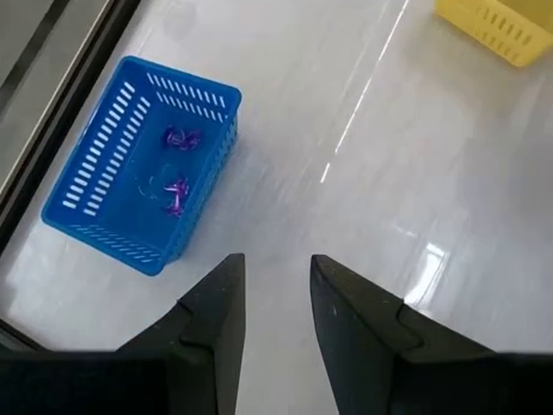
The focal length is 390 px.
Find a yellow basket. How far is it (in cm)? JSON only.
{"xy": [520, 19], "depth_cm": 26.1}
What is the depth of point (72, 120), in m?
0.384
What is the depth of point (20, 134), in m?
1.458
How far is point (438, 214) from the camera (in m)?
0.296
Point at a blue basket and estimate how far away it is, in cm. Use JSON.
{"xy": [109, 200], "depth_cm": 35.0}
